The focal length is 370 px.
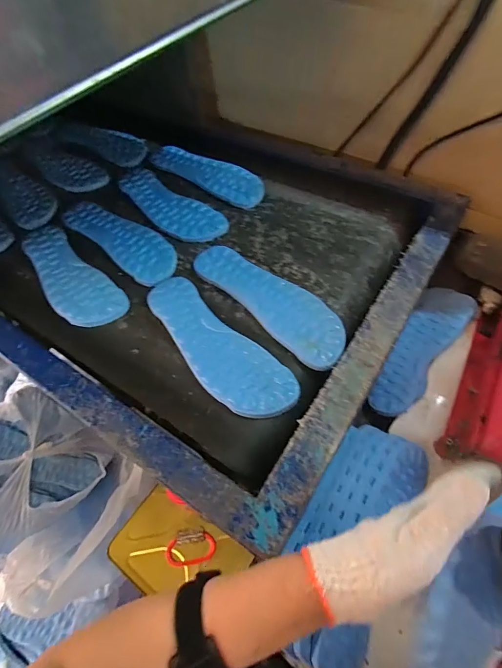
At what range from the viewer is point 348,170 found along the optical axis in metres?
0.684

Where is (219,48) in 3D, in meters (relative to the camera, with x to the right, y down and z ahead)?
(-0.057, -0.523, 0.674)

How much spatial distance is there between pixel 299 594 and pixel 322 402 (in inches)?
7.85

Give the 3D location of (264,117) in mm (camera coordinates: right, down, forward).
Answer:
(26, -425, 722)

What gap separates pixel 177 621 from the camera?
0.258m

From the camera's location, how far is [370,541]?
248 millimetres

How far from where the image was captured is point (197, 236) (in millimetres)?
582

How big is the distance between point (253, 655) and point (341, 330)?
0.326 m

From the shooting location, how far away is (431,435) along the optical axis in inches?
19.38

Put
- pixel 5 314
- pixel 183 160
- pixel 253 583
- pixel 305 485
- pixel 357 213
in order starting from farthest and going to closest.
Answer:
pixel 183 160
pixel 357 213
pixel 5 314
pixel 305 485
pixel 253 583

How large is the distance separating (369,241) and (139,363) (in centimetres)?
37.4

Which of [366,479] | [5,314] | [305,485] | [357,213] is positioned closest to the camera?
[305,485]

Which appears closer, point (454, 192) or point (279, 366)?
point (279, 366)

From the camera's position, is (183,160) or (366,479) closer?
(366,479)

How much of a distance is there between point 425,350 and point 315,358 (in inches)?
8.00

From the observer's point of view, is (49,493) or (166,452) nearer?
(166,452)

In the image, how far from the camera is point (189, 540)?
693 mm

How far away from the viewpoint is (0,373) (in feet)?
3.535

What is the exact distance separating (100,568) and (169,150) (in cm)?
85.8

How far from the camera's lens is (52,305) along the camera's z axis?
52.2cm

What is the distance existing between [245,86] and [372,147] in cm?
28.0

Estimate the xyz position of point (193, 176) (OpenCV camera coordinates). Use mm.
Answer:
(-104, -285, 665)

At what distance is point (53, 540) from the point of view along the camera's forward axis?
700mm
